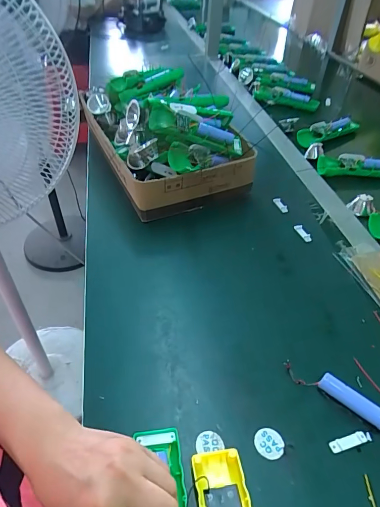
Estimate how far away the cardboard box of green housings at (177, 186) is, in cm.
68.5
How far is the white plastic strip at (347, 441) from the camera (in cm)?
34.0
